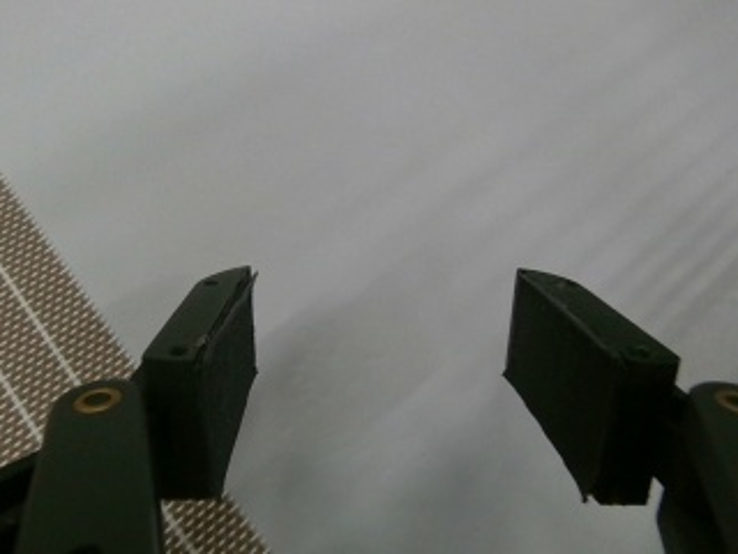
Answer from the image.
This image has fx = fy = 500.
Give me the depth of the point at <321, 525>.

11.3 centimeters.

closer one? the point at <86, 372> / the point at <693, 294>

The point at <86, 372>.

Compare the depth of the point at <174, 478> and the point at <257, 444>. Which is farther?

The point at <257, 444>.

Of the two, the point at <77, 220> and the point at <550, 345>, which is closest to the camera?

The point at <550, 345>.

